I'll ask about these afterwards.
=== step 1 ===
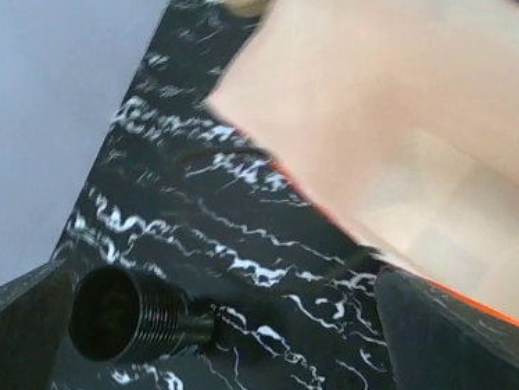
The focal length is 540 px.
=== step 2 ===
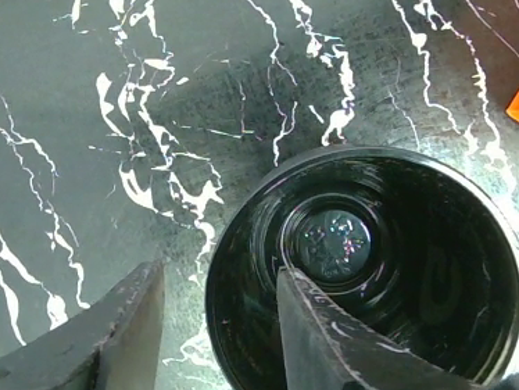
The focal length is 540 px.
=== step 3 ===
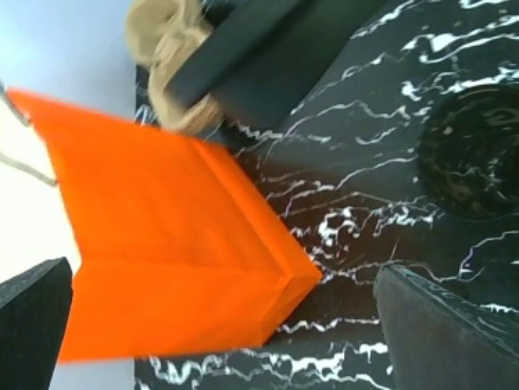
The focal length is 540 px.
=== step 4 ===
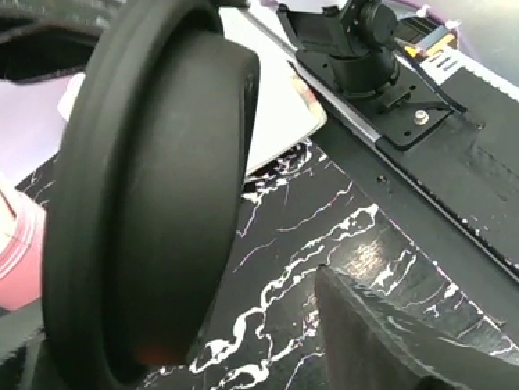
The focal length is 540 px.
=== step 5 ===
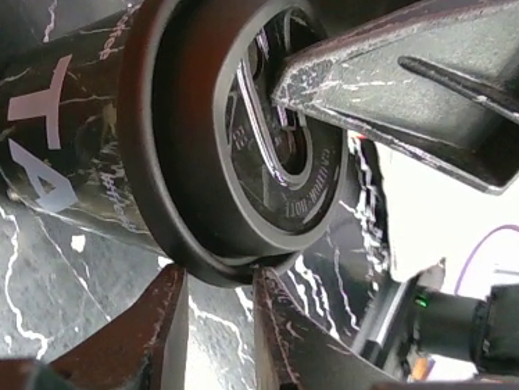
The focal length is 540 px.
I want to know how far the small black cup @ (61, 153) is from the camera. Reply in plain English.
Relative to the camera, the small black cup @ (61, 153) sits at a depth of 14.7cm.
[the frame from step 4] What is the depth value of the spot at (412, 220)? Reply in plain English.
The spot at (412, 220) has a depth from the camera of 50.1cm.
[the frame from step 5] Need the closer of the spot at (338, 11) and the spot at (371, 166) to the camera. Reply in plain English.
From the camera's viewpoint, the closer of the spot at (338, 11) and the spot at (371, 166) is the spot at (338, 11).
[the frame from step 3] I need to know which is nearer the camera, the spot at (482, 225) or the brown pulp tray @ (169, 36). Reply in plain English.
The nearer to the camera, of the spot at (482, 225) and the brown pulp tray @ (169, 36), is the spot at (482, 225).
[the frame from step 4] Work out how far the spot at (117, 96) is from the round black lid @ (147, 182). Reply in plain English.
Taking depth into account, the spot at (117, 96) and the round black lid @ (147, 182) are 1.5cm apart.
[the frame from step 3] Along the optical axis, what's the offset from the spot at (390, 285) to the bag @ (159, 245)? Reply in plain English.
Along the optical axis, the bag @ (159, 245) is offset behind the spot at (390, 285) by 25.6cm.
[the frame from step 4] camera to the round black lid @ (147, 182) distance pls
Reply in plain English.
Along the camera's viewing axis, the round black lid @ (147, 182) is 9.2cm out.
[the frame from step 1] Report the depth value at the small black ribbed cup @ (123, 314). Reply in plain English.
From where the picture was taken, the small black ribbed cup @ (123, 314) is about 53.6cm away.
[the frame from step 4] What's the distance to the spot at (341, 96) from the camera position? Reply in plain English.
Looking through the camera, the spot at (341, 96) is about 58.2cm away.
